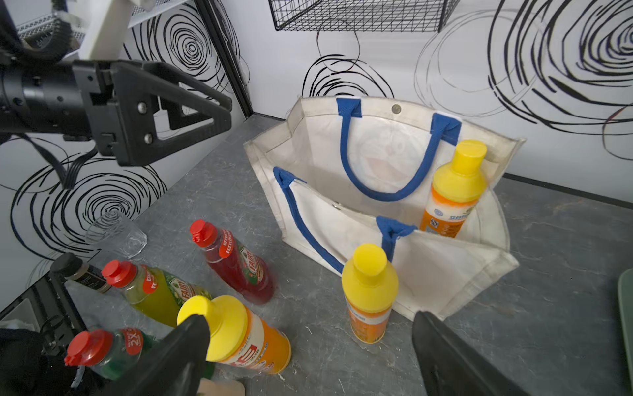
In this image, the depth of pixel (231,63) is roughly 77.2 centimeters.
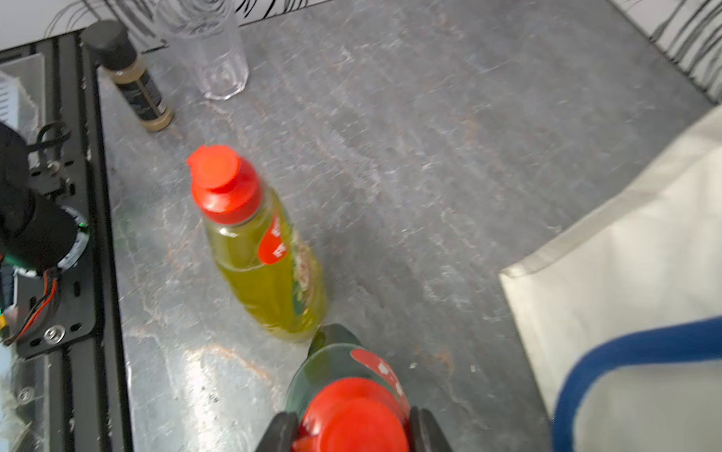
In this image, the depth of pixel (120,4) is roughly 46.9 centimeters.
